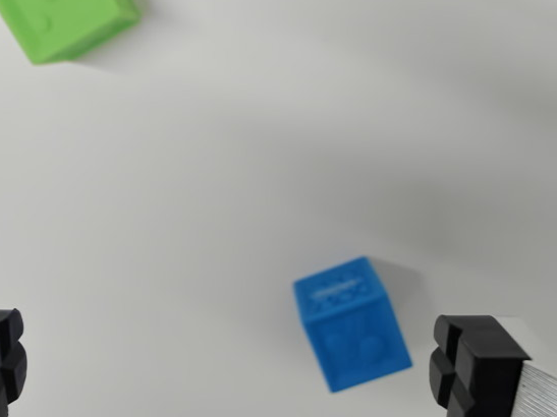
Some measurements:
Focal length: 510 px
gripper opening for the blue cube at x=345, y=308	5.2 centimeters
